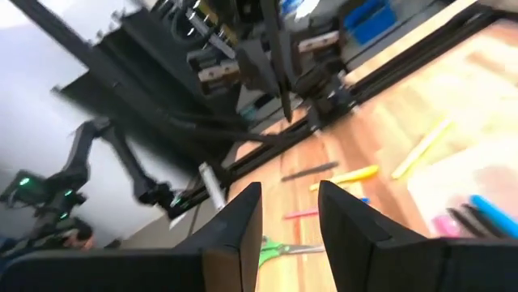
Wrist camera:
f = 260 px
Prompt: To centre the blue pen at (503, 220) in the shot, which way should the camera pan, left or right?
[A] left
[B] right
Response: B

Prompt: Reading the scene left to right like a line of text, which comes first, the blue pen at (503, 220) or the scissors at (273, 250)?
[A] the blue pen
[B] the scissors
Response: B

